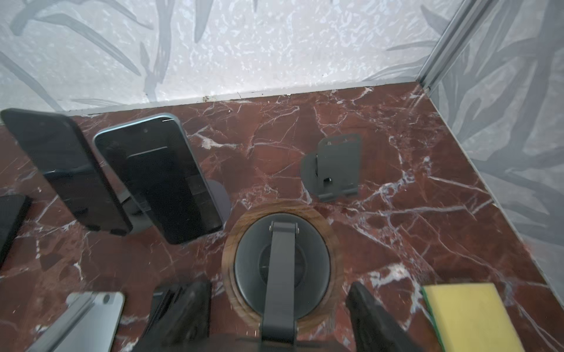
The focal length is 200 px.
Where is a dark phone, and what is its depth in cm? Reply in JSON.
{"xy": [143, 148], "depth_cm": 17.9}
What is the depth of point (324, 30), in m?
0.36
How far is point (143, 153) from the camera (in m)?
0.18
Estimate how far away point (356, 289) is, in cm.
8.3
